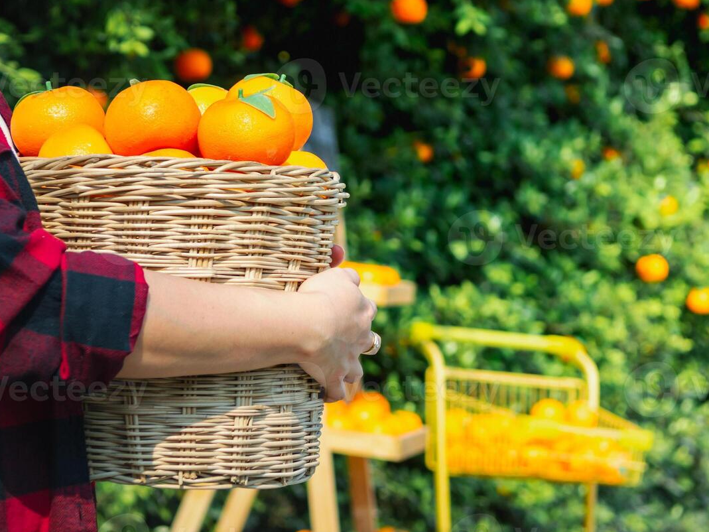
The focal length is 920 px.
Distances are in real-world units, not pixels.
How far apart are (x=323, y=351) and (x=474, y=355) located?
211 centimetres

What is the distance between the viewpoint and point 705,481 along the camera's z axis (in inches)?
145

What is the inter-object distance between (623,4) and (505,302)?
5.20 ft

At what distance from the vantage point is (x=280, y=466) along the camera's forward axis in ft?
3.29

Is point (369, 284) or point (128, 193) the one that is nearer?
point (128, 193)

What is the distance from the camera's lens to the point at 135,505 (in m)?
2.49

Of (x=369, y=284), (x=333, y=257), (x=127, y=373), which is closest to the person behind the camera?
(x=127, y=373)

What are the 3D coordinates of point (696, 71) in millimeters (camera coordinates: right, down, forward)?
(1571, -891, 4232)

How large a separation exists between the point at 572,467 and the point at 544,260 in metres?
1.22

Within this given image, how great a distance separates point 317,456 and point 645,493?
9.57 feet

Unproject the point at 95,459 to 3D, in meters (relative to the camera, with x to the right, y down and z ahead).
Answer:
(-0.28, 0.21, 0.99)

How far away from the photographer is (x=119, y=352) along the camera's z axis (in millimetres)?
836

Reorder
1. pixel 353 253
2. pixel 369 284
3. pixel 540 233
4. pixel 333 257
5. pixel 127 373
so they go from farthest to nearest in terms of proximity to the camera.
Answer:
pixel 540 233, pixel 353 253, pixel 369 284, pixel 333 257, pixel 127 373

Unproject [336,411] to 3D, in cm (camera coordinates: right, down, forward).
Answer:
(-5, 39, 249)

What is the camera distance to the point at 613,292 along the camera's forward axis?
137 inches

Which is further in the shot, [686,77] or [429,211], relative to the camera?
[686,77]

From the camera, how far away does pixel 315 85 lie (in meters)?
2.99

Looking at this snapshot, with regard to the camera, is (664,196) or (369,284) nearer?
(369,284)

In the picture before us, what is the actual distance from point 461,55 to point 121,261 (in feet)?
8.15

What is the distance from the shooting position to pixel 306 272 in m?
1.03

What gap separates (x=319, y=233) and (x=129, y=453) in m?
0.31

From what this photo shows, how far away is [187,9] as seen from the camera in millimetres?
2424

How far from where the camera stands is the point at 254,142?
98cm
